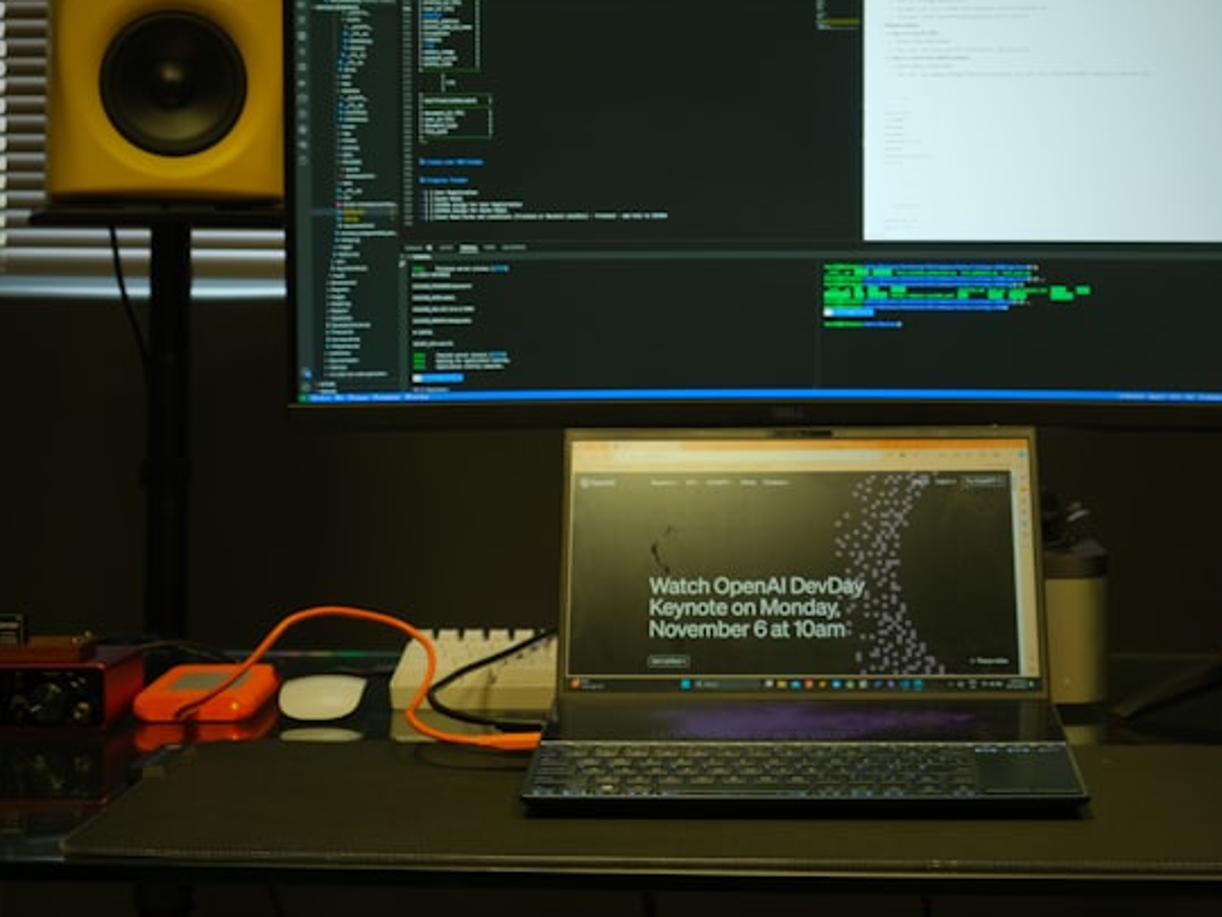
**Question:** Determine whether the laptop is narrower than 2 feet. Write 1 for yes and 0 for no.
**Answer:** 1

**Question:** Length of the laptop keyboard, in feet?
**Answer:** 1.0 feet

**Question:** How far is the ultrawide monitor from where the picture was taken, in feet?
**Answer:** 4.7 feet

